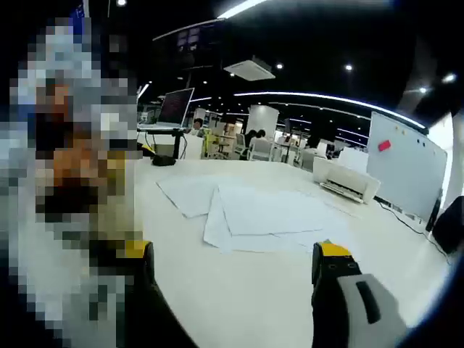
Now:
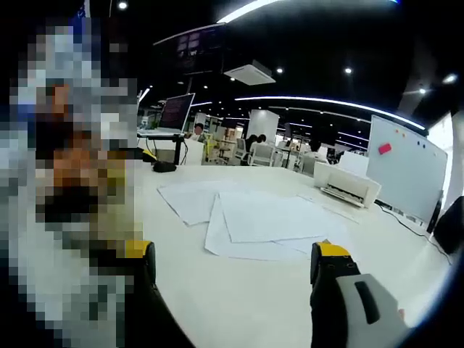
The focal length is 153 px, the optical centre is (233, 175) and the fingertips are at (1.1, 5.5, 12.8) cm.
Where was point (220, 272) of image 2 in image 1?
[219, 265]
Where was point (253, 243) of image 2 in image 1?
[252, 236]
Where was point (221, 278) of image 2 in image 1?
[220, 271]
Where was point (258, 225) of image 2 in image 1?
[257, 218]
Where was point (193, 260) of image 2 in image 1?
[192, 254]
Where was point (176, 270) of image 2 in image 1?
[175, 263]
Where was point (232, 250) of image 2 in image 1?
[231, 243]
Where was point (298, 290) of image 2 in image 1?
[299, 285]
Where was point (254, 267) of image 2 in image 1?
[253, 260]
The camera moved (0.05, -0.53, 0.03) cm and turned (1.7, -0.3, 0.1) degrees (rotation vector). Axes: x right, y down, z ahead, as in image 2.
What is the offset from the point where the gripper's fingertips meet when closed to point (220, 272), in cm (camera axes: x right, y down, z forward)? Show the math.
In image 1: (219, 265)
Lens distortion: too large to triangulate
Estimated depth ≈ 17.9 cm
Right of the camera ≈ -1.8 cm
Down from the camera ≈ 13.4 cm
Offset = (right, down, depth) − fingertips = (-1.8, 13.4, 17.9) − (1.1, 5.5, 12.8) = (-2.9, 7.9, 5.1) cm
Between the fingers? no
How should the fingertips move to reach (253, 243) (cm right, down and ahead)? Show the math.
In image 1: (252, 236)
Lens distortion: small
Corrected for the turn = (252, 236) rotated by (-1.7, 0.3, -0.1) degrees = (253, 241)
Parallax in y = 241 − 243 = -2 px, too small to triangulate
Estimated depth ≈ 25.6 cm
Right of the camera ≈ 3.7 cm
Down from the camera ≈ 12.2 cm
Offset = (right, down, depth) − fingertips = (3.7, 12.2, 25.6) − (1.1, 5.5, 12.8) = (2.6, 6.7, 12.8) cm
Between the fingers? no
